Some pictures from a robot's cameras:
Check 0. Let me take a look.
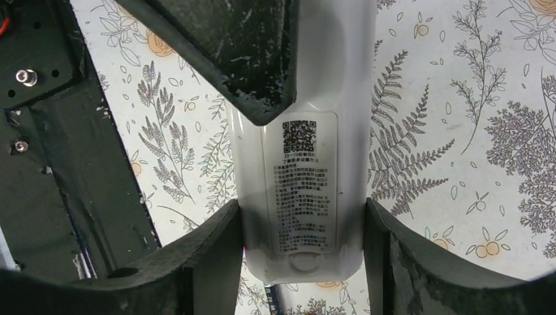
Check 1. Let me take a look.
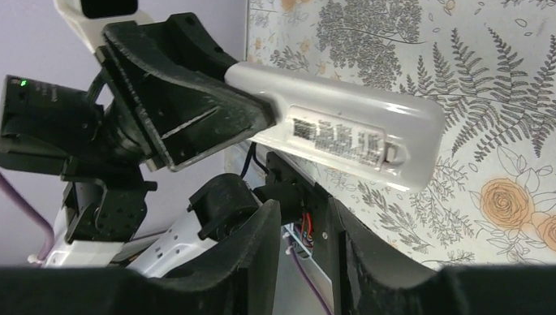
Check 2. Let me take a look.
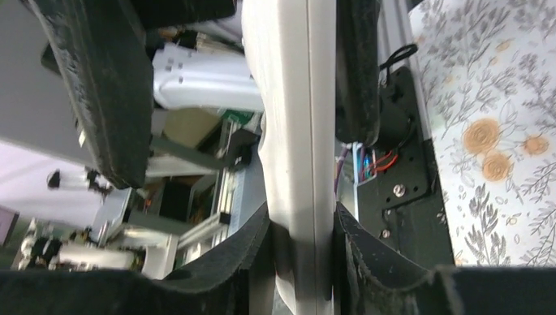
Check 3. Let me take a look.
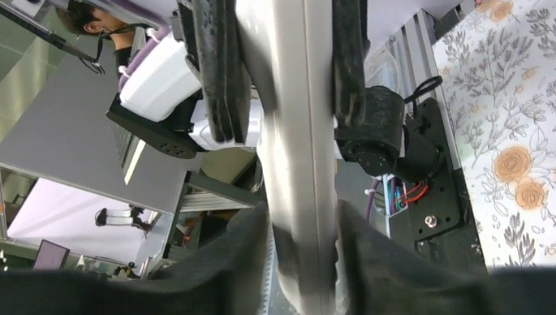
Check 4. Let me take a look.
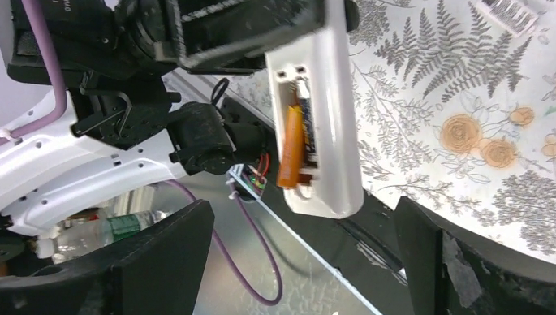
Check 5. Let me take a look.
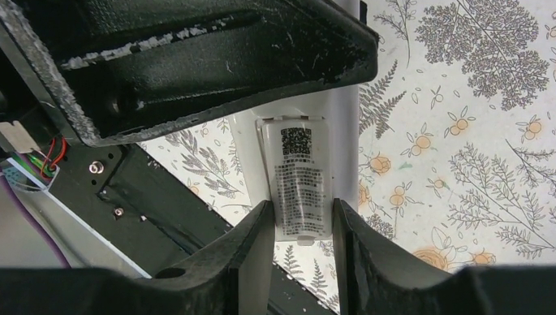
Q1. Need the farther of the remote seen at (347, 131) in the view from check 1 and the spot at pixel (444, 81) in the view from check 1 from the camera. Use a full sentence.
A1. The spot at pixel (444, 81) in the view from check 1 is further.

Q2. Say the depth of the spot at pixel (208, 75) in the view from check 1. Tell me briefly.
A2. Its depth is about 9.8 in.

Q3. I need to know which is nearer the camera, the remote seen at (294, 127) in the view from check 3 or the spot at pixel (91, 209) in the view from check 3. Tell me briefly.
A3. the remote seen at (294, 127) in the view from check 3

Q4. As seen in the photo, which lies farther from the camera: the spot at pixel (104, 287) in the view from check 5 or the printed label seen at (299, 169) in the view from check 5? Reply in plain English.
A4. the printed label seen at (299, 169) in the view from check 5

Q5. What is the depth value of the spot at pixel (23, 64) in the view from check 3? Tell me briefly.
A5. 108.7 in.

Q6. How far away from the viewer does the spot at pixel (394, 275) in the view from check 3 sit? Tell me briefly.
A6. Approximately 2.7 in.

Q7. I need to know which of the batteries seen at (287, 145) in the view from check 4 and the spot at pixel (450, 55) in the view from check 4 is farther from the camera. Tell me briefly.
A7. the spot at pixel (450, 55) in the view from check 4

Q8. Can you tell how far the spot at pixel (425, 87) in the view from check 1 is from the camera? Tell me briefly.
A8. Looks like 11.8 in.

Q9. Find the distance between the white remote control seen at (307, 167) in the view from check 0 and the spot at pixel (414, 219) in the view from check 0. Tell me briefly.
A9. I'd say 6.4 in.

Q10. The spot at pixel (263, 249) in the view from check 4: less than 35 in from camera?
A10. yep

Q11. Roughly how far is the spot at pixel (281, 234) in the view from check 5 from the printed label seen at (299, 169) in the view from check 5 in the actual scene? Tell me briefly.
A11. About 1.3 in.

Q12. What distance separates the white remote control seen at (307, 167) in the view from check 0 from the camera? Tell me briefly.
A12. It's 4.6 in away.

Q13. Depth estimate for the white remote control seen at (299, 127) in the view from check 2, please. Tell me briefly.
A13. That's 3.3 in.

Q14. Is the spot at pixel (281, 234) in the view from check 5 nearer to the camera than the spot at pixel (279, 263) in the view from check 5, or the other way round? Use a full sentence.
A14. The spot at pixel (281, 234) in the view from check 5 is closest.

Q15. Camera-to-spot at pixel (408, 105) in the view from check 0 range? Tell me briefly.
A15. 9.6 in or so.

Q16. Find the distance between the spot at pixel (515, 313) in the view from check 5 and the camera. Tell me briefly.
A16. Maybe 1.1 in.

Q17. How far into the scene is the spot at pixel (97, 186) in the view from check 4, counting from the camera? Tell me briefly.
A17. It's roughly 16.8 in from the lens.

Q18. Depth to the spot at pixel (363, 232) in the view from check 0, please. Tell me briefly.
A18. Maybe 5.3 in.

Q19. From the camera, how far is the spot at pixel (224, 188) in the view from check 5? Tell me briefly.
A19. Roughly 14.6 in from the viewpoint.

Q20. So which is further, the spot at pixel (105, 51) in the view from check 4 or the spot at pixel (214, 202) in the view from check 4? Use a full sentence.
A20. That would be the spot at pixel (214, 202) in the view from check 4.

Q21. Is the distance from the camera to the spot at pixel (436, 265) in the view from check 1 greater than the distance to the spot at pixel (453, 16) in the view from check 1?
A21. yep

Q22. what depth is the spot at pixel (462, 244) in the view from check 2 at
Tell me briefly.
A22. Its depth is about 13.0 in.

